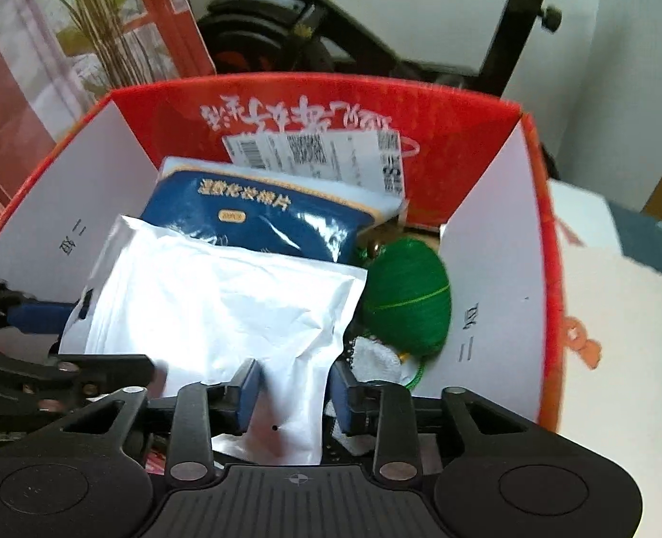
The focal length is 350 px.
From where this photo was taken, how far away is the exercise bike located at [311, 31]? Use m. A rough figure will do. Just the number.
0.63
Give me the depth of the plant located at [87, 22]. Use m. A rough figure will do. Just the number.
0.36
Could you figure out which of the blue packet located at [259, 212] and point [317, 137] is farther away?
point [317, 137]
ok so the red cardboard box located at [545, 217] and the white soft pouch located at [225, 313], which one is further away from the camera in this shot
white soft pouch
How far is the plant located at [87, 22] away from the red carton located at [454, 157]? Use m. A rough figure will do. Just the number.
0.57
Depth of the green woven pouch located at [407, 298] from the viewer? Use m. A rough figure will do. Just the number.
0.16
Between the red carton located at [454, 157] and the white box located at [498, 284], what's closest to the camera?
white box
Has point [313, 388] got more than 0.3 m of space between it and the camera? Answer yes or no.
no
